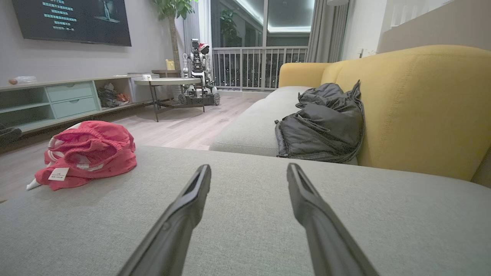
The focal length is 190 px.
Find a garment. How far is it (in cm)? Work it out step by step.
Position in the image: (91, 148)
Edge pixels: (69, 127), (86, 183)
Size in the image = sqrt((86 - 69)^2 + (183 - 127)^2) = 59 px
Physical size: about 12.0 cm
Depth = focal length * physical size / size in the image = 190 * 12.0 / 59 = 38.6 cm
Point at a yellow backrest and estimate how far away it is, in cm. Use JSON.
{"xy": [427, 85], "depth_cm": 48.1}
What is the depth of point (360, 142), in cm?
61.9
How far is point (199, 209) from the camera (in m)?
0.087
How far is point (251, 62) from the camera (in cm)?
383.1
